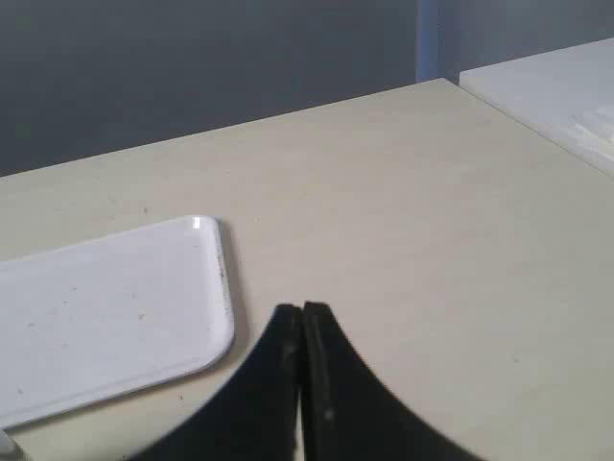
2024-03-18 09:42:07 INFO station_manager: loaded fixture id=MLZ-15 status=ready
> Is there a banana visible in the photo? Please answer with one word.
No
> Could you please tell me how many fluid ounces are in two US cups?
There are 16 US fluid ounces in two US cups.
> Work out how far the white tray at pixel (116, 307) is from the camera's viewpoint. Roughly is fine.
Approx. 39 centimeters.
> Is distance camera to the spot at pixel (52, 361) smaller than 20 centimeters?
No.
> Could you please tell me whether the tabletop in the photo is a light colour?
Yes, it's light beige.
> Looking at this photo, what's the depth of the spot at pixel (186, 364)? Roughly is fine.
Approx. 33 centimeters.
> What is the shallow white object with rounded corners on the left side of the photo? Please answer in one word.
Tray
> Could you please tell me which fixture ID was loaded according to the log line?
MLZ-15
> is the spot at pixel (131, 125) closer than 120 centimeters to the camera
Yes.
